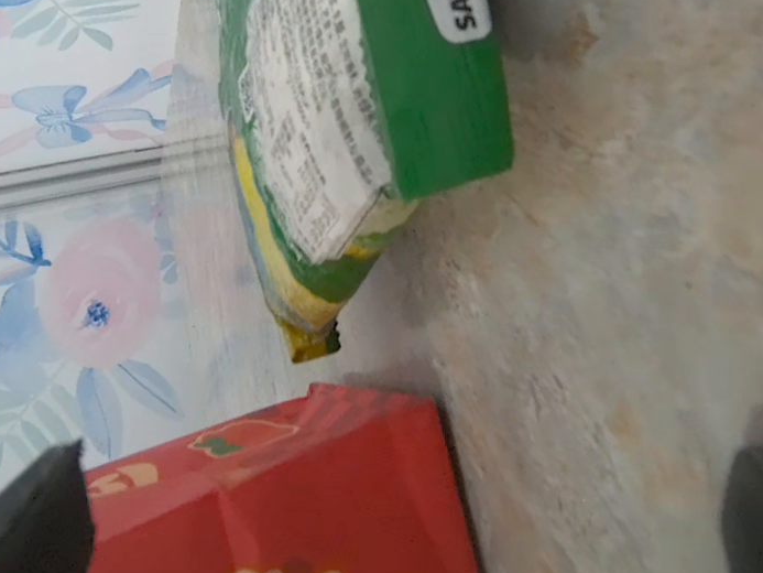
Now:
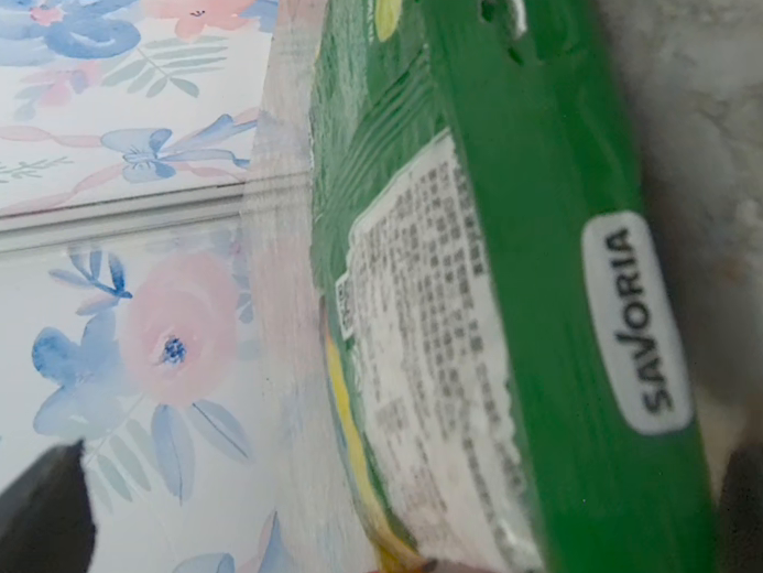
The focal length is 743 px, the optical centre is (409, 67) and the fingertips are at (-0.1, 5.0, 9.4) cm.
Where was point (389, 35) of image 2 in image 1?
out of view
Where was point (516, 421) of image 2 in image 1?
[367, 63]
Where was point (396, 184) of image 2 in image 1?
out of view
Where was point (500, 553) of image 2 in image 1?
[363, 182]
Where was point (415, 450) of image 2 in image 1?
[301, 149]
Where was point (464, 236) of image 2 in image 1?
out of view
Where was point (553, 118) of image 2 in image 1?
out of view
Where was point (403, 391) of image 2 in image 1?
[289, 104]
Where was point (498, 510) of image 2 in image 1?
[358, 142]
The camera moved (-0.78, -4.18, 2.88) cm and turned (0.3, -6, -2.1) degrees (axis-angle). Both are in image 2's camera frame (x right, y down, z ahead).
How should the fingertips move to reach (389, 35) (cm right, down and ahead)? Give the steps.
In image 1: out of view, so can't triangulate
Estimated depth ~ 13.5 cm
Right of the camera = (x - centre x) * depth / focal length = (389 - 409) * 13.5 / 743 = -0.4 cm
Down from the camera = (y - centre y) * depth / focal length = (35 - 67) * 13.5 / 743 = -0.6 cm
From the fingertips = (right, down, depth) - fingertips = (-0.4, -0.6, 13.5) - (-0.1, 5.0, 9.4) = (-0.3, -5.6, 4.1) cm
Between the fingers? no
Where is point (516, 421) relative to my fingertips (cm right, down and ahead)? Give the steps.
In image 1: (367, 63)
Lens distortion: small
With the camera's turn undone = (367, 63) rotated by (-0.3, 6, 2.1) degrees = (445, 67)
Parallax in y = 67 - 421 = -354 px
Pixels from centre = 67 - 67 = 0 px
Depth = (focal length * move down - pixels from centre * move ahead) / parallax = (743 * (-4.18) - 0 * 2.88) / (-354) = (-3105.74 - 0) / (-354) = -3105.74 / (-354) = 8.8 cm
Right of the camera ~ 1.3 cm
Down from the camera ~ 3.9 cm
From the fingertips = (right, down, depth) - fingertips = (1.3, 3.9, 8.8) - (-0.1, 5.0, 9.4) = (1.4, -1.1, -0.6) cm
Between the fingers? maybe
